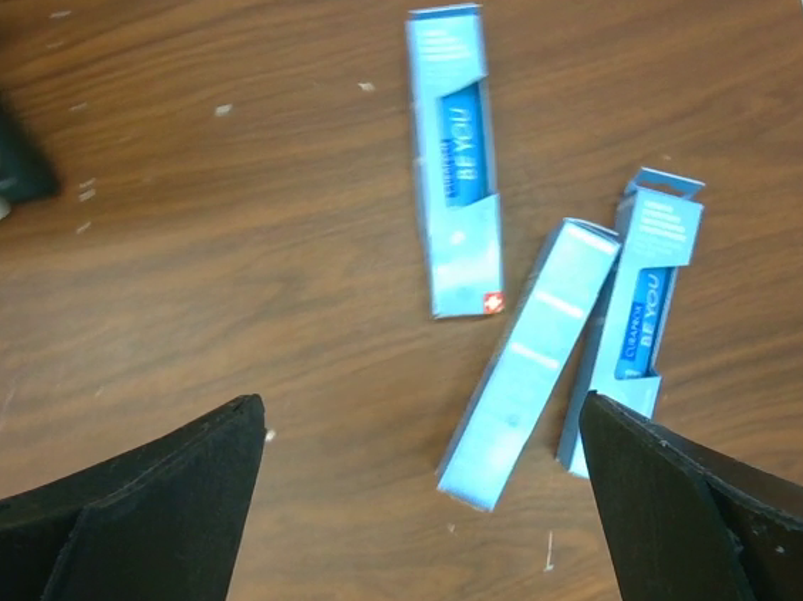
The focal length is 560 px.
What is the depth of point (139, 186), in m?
0.327
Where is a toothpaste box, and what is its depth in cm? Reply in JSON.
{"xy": [458, 196], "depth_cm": 30.0}
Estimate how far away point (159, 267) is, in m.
0.328
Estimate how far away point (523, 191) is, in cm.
32.9
